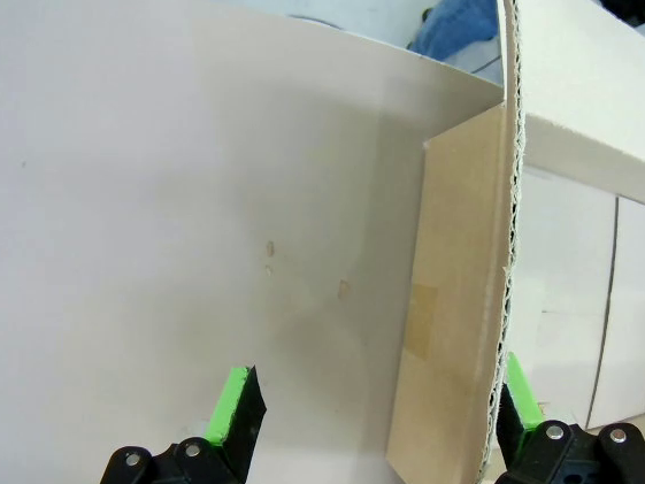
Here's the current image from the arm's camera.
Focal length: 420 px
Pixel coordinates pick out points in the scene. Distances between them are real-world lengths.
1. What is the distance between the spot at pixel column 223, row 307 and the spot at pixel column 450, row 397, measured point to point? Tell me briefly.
Looks like 0.153 m.
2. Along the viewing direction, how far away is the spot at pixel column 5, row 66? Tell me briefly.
Roughly 0.230 m from the viewpoint.
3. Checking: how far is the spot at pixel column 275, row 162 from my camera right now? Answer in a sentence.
That's 0.276 m.
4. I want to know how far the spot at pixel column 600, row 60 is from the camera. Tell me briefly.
Roughly 0.235 m from the viewpoint.
